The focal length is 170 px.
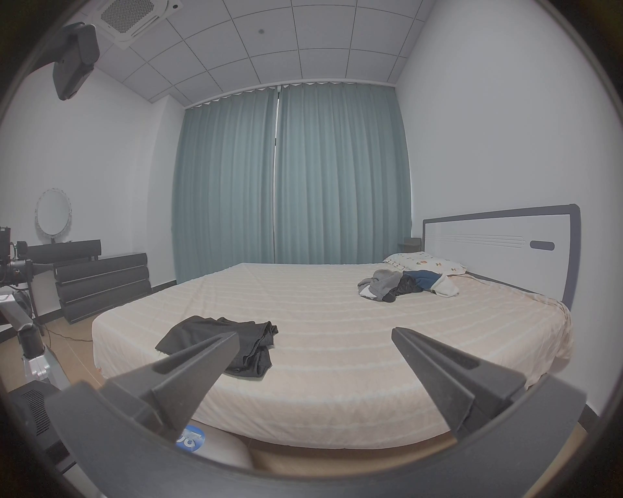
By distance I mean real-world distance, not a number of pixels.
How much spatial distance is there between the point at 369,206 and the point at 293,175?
971 millimetres

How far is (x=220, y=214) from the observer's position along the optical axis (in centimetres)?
199.9

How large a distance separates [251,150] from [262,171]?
34.7 cm

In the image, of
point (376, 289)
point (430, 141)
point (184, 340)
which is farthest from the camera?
point (430, 141)

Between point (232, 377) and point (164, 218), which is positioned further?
point (164, 218)

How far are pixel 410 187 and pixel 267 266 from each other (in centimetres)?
193.3

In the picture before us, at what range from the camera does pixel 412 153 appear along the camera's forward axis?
5.576ft

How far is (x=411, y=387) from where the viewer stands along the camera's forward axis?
0.255 metres

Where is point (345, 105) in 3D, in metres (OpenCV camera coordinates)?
(0.462, -1.917, 1.790)

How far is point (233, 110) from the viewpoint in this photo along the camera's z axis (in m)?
1.863

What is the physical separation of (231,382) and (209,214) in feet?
7.280

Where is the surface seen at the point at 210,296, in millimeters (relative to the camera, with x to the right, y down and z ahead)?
(-507, 236, 760)

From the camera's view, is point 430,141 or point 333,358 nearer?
point 333,358

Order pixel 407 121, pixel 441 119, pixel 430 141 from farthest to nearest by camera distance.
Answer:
pixel 407 121 > pixel 430 141 > pixel 441 119

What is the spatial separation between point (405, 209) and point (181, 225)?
3028 mm

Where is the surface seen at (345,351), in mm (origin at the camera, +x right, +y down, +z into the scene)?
(91, 266, 394)

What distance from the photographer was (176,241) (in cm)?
207.7

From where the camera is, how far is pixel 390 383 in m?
0.274

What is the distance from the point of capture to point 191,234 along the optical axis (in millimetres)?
2051

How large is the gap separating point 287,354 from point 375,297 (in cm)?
48.5

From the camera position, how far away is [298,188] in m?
1.923

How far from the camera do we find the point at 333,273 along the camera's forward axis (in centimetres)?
129.4

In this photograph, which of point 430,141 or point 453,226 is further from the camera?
point 430,141
